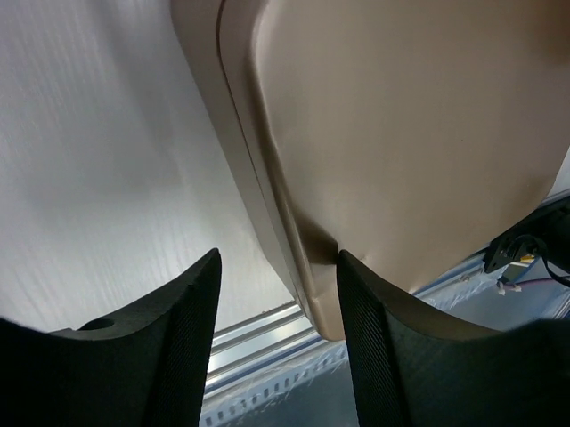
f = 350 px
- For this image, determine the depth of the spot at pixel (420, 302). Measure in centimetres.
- 9.3 centimetres.
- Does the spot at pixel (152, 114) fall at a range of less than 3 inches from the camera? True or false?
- False.
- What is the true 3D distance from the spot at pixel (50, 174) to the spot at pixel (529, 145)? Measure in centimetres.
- 22.3 centimetres.
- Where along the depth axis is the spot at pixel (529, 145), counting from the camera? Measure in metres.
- 0.176 metres.
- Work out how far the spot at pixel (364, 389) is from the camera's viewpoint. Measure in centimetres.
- 10.5 centimetres.
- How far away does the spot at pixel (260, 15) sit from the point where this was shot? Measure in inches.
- 3.3 inches.
